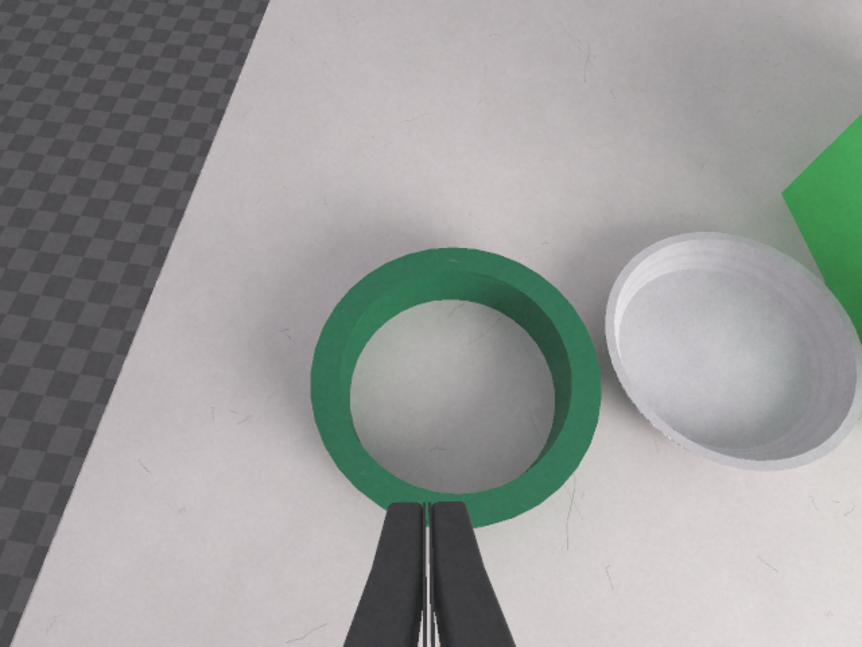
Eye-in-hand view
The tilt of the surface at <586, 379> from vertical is 90 degrees.
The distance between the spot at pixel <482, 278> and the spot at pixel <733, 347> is 4 inches.
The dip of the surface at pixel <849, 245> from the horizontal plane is 90 degrees.
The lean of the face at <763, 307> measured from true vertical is 90 degrees.
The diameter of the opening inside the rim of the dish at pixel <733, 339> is 3 inches.
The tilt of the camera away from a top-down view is 23 degrees.
